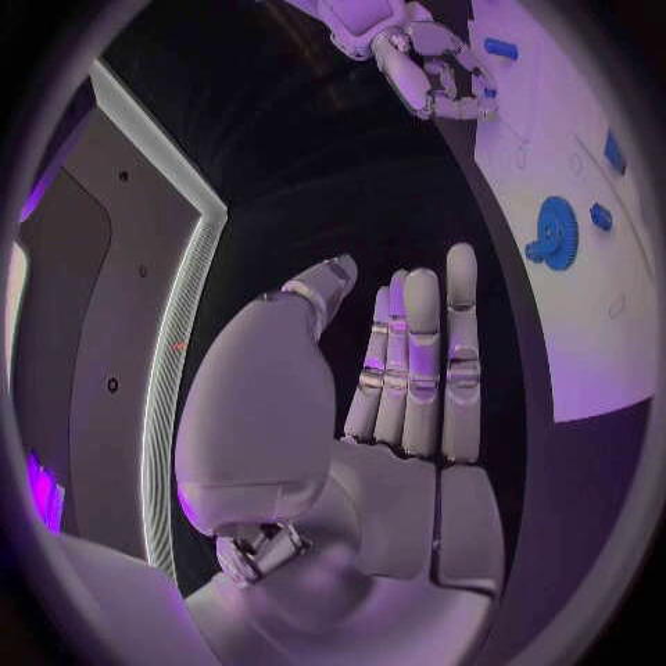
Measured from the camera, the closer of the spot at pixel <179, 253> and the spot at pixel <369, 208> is the spot at pixel <369, 208>.
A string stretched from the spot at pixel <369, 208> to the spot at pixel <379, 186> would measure 11.5 centimetres.
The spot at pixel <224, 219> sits 141.3 centimetres from the camera.
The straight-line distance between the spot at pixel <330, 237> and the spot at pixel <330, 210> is 14.4 centimetres.
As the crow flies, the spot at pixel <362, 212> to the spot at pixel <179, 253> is 142.8 centimetres.
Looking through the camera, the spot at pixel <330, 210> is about 83.1 centimetres away.
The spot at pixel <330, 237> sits 78.9 centimetres from the camera.
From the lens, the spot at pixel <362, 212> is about 74.6 centimetres away.
